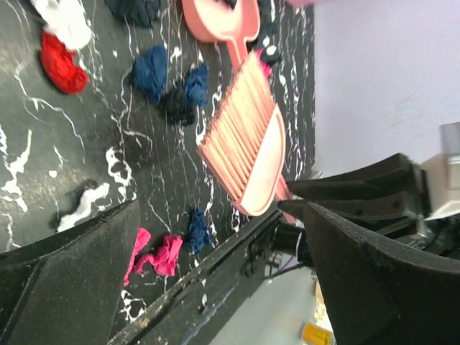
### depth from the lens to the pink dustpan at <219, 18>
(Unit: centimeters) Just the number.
37.8

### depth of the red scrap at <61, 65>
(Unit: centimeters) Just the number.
21.6

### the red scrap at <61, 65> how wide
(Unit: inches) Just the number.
1.1

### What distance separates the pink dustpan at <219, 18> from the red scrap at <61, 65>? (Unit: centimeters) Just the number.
23.8

